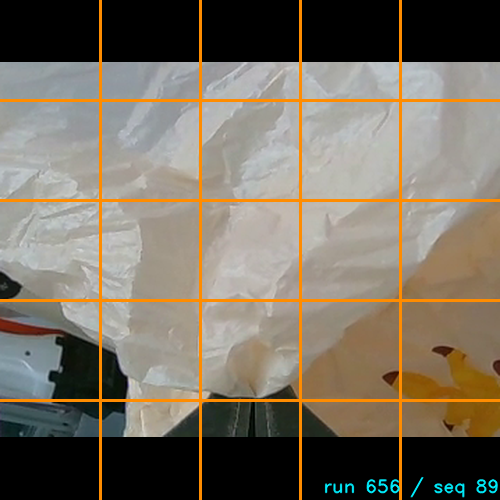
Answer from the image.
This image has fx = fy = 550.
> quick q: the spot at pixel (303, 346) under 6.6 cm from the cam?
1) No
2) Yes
1) No
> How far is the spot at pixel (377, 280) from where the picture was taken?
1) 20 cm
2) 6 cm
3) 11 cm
3) 11 cm
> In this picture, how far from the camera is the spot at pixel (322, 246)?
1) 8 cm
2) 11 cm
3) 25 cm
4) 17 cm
2) 11 cm
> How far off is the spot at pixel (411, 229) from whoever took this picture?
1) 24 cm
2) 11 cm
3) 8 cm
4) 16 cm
2) 11 cm
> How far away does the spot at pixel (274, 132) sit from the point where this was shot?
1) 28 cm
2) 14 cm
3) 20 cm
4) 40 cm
2) 14 cm
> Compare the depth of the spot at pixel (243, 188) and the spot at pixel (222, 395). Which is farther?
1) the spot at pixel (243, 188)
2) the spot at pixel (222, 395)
1) the spot at pixel (243, 188)
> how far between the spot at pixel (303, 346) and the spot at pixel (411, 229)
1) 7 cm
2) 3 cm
2) 3 cm
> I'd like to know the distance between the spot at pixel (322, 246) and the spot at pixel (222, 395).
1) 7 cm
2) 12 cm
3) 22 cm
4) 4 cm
4) 4 cm
